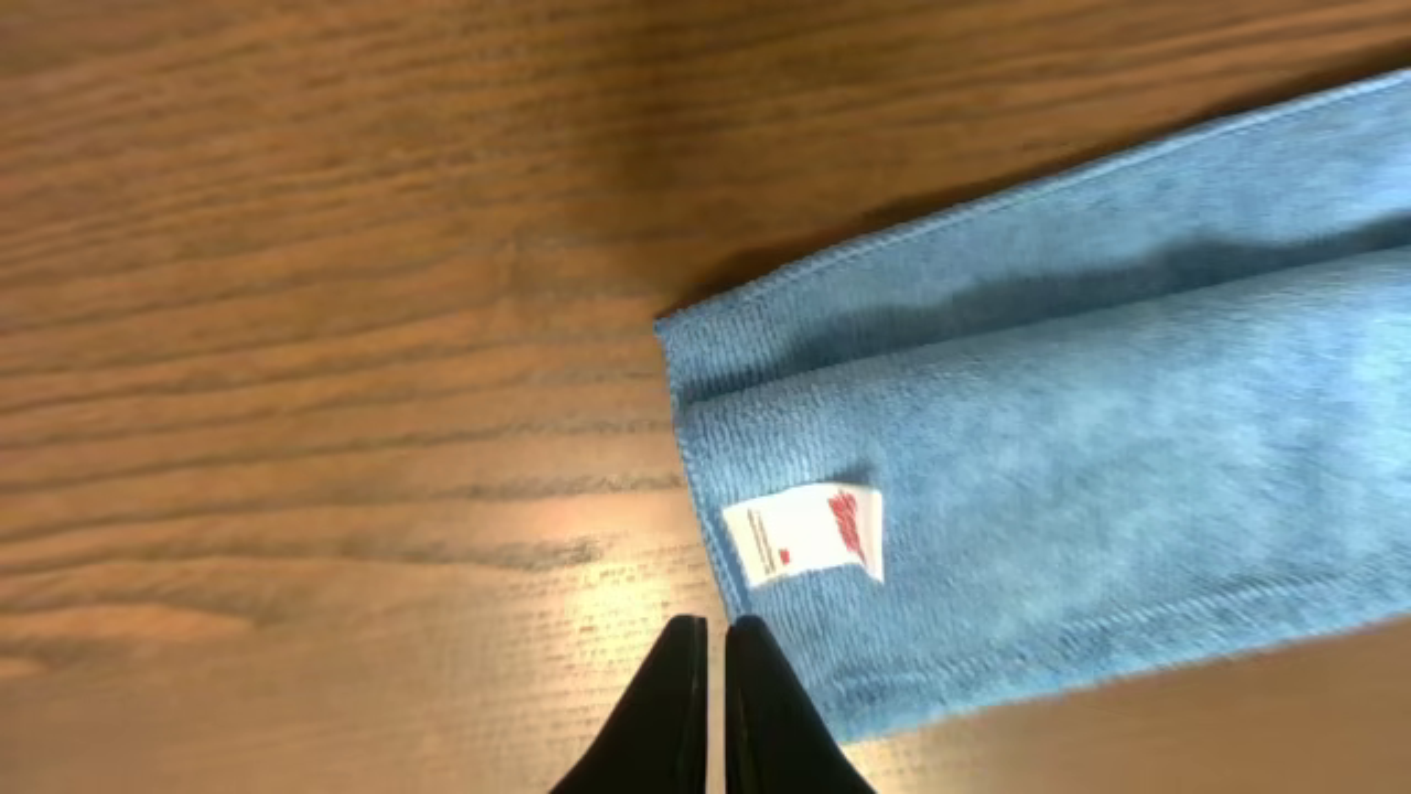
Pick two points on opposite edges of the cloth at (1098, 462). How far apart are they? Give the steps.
Actual span ≈ 12.2 cm
Edges: (1024, 188), (1155, 667)
Span in the image = √((1155 - 1024)² + (667 - 188)²) = 497 px
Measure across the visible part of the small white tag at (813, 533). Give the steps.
Actual span ≈ 3.4 cm
Edges: (733, 536), (881, 531)
Span in the image = √((881 - 733)² + (536 - 531)²) = 148 px
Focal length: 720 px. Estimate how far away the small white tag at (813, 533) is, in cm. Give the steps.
Depth = focal length × actual span / span in the image = 720 × 3.4 / 148 = 16.5 cm
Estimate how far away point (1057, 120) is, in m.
0.161
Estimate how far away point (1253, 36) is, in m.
0.156
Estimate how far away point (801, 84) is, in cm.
16.0
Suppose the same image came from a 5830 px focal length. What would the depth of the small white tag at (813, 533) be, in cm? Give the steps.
Depth = focal length × actual span / span in the image = 5830 × 3.4 / 148 = 133.9 cm
